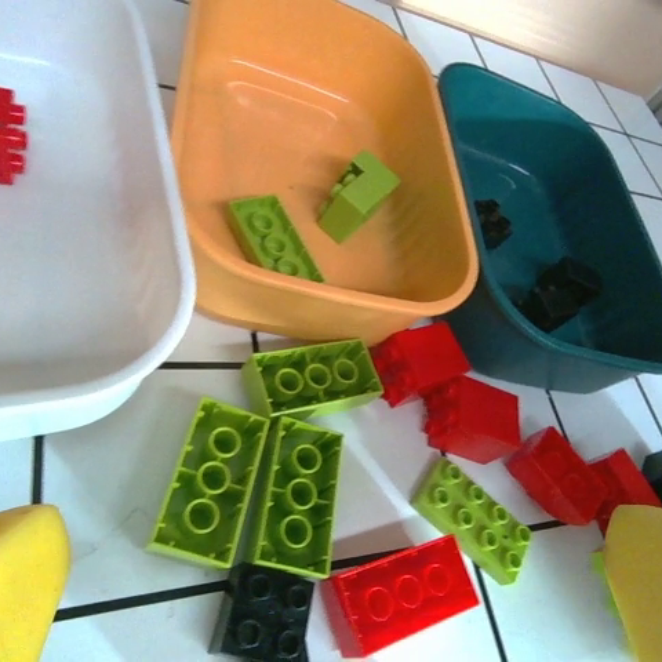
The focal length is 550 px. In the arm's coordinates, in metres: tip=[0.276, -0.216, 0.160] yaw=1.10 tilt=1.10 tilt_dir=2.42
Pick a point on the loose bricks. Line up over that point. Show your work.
Loose bricks: pixel (299, 488)
Spot straight below the gripper: (161, 618)
Gap right in the picture ≈ 0.049 m
Gap up in the picture ≈ 0.052 m
Picture right, in the arm's axes = (cos(yaw), sin(yaw)) = (cos(1.10), sin(1.10)) = (0.454, 0.891)
Picture up, in the arm's axes = (-sin(yaw), cos(yaw)) = (-0.891, 0.454)
Move = gap right × picture right + gap up × picture up = 0.049 × (0.454, 0.891) + 0.052 × (-0.891, 0.454) = (-0.024, 0.067) m
New position = tip + move = (0.276, -0.216) + (-0.024, 0.067) = (0.252, -0.149) m
Length of the move = √((-0.024)² + 0.067²) = 0.071 m
Lined up to begin with (within 0.02 m)? 0.071 ≥ 0.02, so no
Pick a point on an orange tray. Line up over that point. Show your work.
Orange tray: pixel (290, 112)
Spot straight below the gripper: (161, 618)
Gap right in the picture ≈ 0.034 m
Gap up in the picture ≈ 0.321 m
Picture right, in the arm's axes = (cos(yaw), sin(yaw)) = (cos(1.10), sin(1.10)) = (0.454, 0.891)
Picture up, in the arm's axes = (-sin(yaw), cos(yaw)) = (-0.891, 0.454)
Move = gap right × picture right + gap up × picture up = 0.034 × (0.454, 0.891) + 0.321 × (-0.891, 0.454) = (-0.271, 0.176) m
New position = tip + move = (0.276, -0.216) + (-0.271, 0.176) = (0.005, -0.040) m
Length of the move = √((-0.271)² + 0.176²) = 0.323 m
Lined up to begin with (within 0.02 m)? 0.323 ≥ 0.02, so no
